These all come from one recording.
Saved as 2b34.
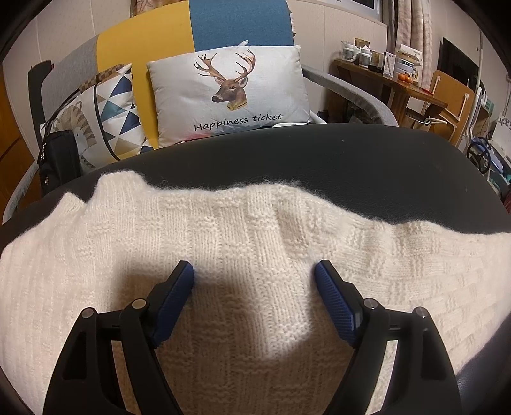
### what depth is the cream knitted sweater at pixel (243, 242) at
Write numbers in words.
Eleven centimetres

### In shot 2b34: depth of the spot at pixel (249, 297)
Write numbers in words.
Nine centimetres

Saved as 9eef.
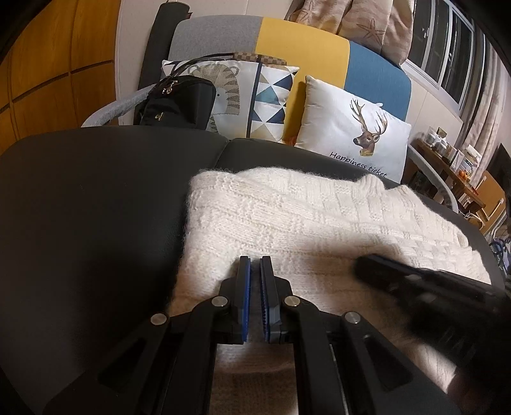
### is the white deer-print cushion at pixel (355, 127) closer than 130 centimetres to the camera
Yes

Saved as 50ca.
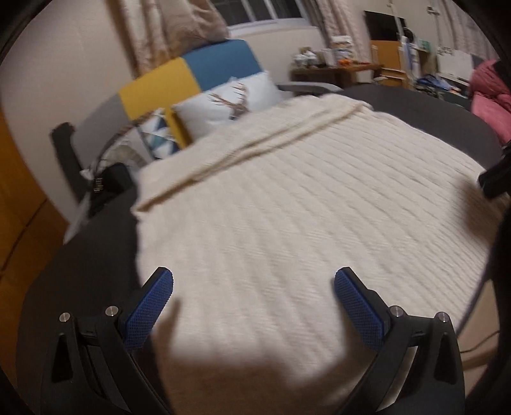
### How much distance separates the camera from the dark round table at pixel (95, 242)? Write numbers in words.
Twenty-nine centimetres

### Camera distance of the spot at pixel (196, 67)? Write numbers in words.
Seventy-seven centimetres

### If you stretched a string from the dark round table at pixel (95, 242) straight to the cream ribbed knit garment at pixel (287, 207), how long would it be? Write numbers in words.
Thirty-six centimetres

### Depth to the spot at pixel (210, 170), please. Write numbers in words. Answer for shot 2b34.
Eighteen centimetres

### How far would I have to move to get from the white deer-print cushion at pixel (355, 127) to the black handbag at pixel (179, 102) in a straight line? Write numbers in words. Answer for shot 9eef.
Sixty centimetres

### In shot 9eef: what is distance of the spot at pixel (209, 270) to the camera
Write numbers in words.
Eleven centimetres

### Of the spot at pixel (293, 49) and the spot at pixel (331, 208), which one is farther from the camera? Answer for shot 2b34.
The spot at pixel (293, 49)

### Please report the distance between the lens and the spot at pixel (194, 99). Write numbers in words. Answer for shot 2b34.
Forty-nine centimetres

